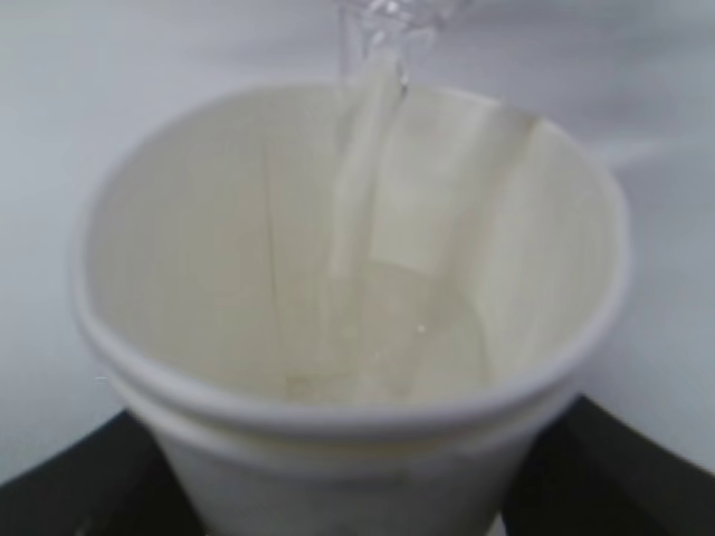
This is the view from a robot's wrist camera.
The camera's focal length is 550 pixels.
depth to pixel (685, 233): 20 cm
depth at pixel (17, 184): 22 cm
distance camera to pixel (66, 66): 26 cm
